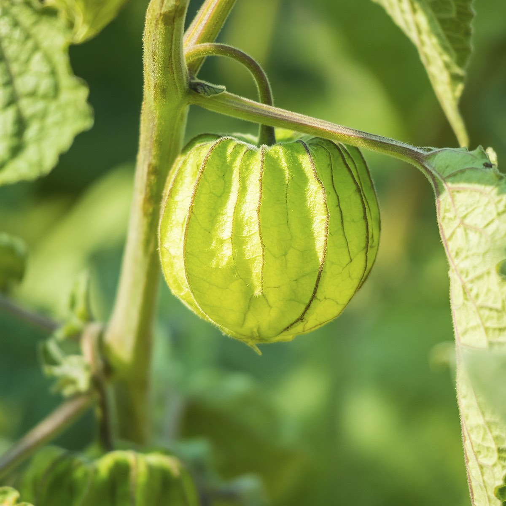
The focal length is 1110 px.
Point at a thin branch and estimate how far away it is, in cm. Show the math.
Location: (305, 125)
Opposite edges: (188, 94), (423, 157)
Apparent size = sqrt((423 - 188)**2 + (157 - 94)**2) = 243 px
Actual size ~ 3.6 cm
Distance from the camera = focal length * actual size / apparent size = 1110 * 3.6 / 243 = 16.4 cm
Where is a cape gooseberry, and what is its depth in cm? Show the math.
Location: (268, 233)
Opposite edges: (159, 245), (378, 221)
Apparent size = sqrt((378 - 159)**2 + (245 - 221)**2) = 220 px
Actual size ~ 3.3 cm
Distance from the camera = focal length * actual size / apparent size = 1110 * 3.3 / 220 = 16.6 cm
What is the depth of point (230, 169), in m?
0.167
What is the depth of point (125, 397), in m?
0.223
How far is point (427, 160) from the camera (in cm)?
16.6
